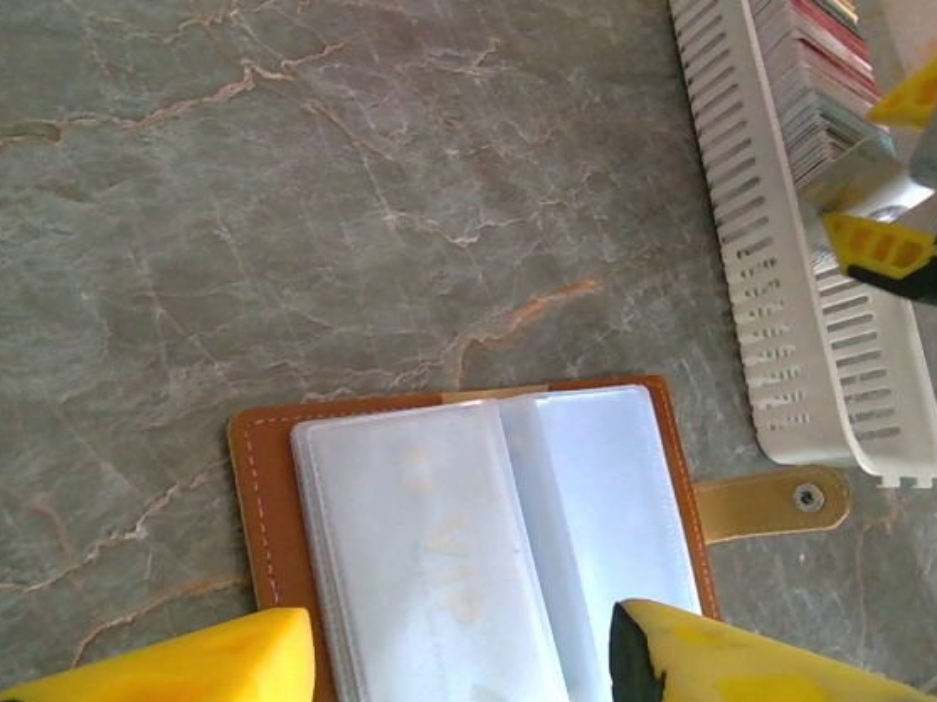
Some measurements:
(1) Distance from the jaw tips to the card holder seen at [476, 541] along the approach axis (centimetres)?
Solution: 6.4
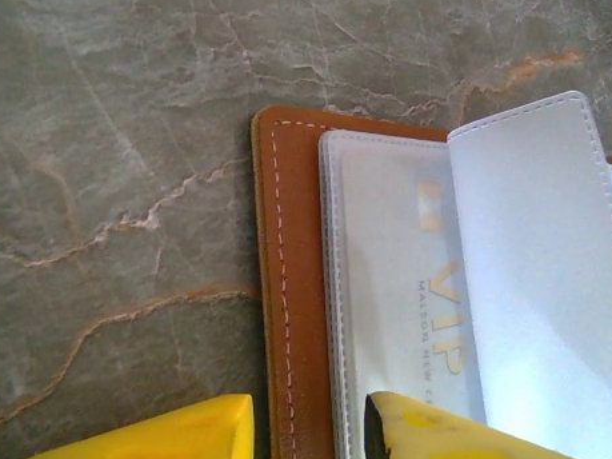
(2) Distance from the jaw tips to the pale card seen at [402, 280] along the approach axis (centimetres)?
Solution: 2.6
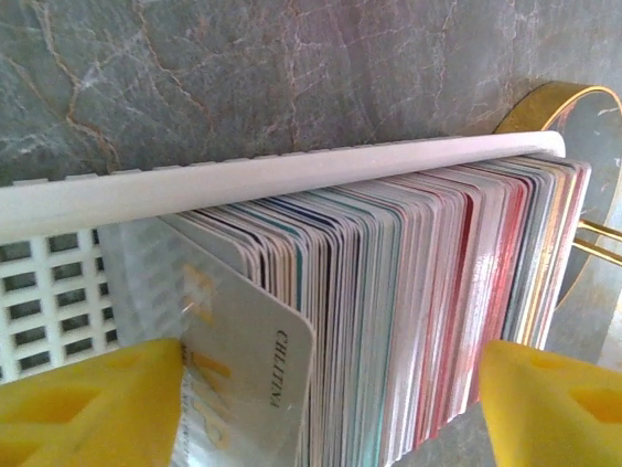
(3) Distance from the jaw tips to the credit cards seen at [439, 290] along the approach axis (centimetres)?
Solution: 2.1
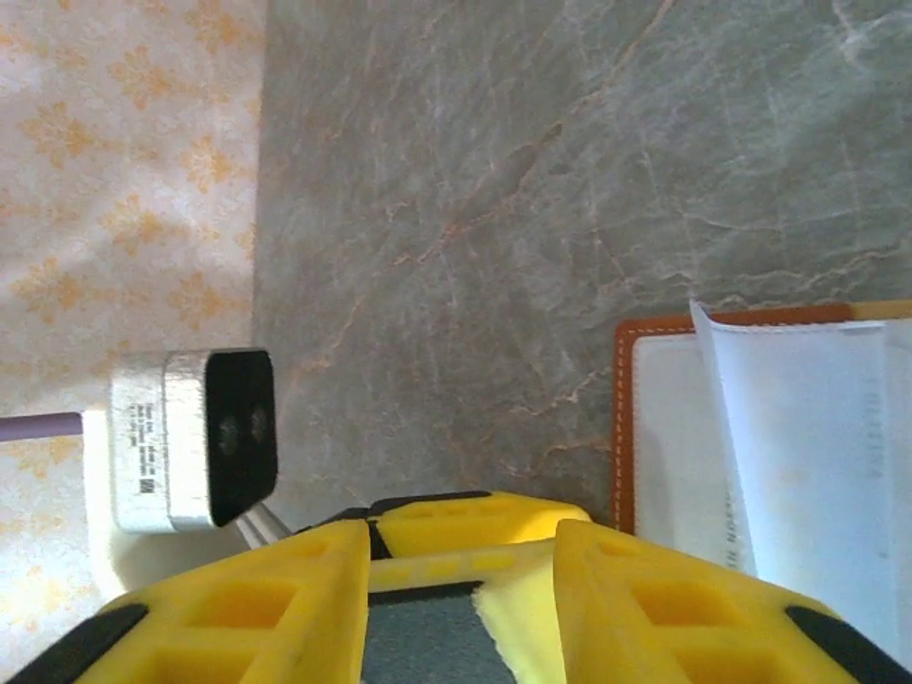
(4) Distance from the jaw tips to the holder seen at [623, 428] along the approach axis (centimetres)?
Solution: 5.4
